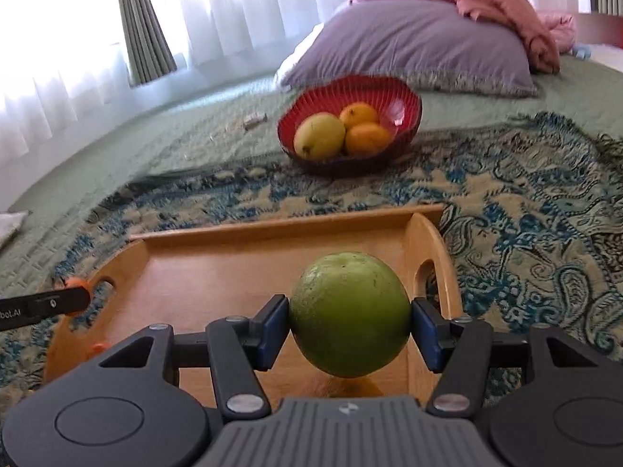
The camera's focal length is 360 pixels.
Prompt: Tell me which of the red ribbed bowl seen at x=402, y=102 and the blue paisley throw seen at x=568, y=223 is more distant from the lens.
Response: That's the red ribbed bowl.

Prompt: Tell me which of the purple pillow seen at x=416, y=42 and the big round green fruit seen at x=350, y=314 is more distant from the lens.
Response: That's the purple pillow.

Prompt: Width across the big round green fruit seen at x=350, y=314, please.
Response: Somewhere near 4.5cm.

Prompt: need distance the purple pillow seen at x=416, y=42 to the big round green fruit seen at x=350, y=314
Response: 78.5cm or so.

